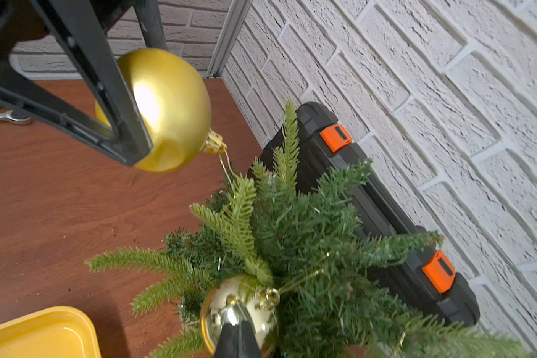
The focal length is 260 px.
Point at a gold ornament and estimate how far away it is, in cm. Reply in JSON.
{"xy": [237, 301], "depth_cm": 17.4}
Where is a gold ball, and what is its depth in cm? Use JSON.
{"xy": [168, 86], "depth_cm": 11.6}
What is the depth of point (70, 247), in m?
0.426
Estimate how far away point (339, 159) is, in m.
0.394
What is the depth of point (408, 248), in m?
0.186
